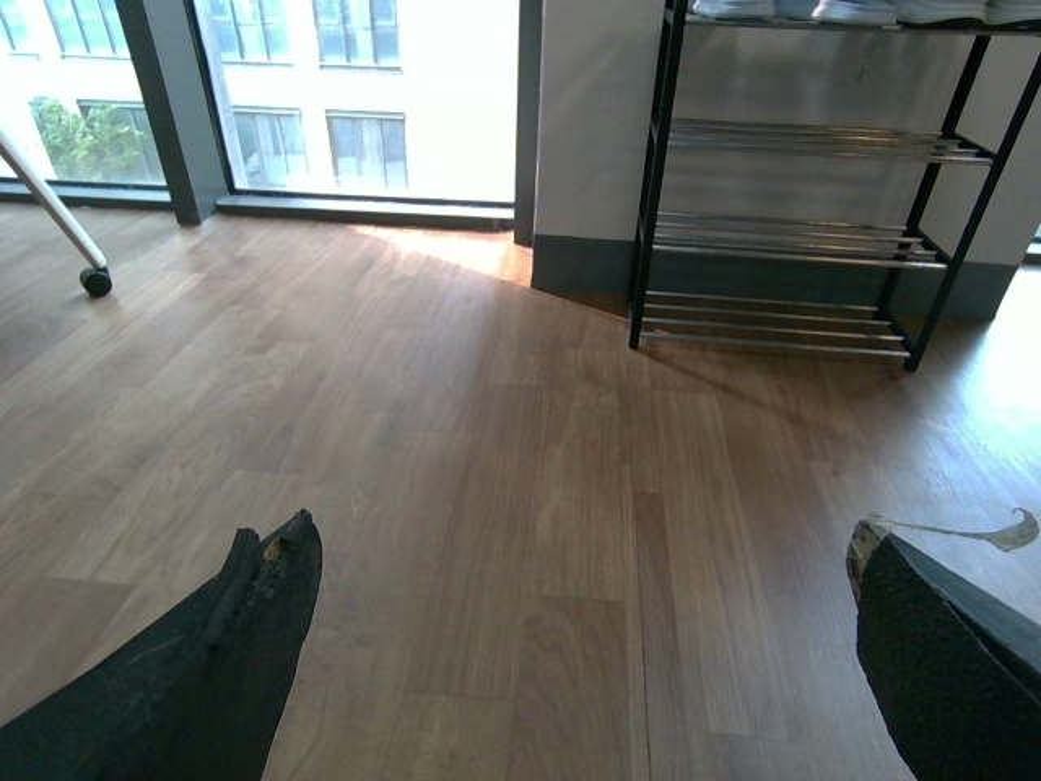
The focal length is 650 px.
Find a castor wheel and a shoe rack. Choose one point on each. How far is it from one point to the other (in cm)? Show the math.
Castor wheel: pixel (95, 280), depth ≈ 130.8 cm
Shoe rack: pixel (818, 326), depth ≈ 126.2 cm
Gap across the image ≈ 145.1 cm
Depth gap = 130.8 - 126.2 = 4.6 cm
Straight-line distance = √(gap across the image² + depth gap²) = √(145.1² + 4.6²) = 145.2 cm
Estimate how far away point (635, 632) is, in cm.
66.8
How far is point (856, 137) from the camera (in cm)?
112.1
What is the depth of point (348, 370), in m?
1.08
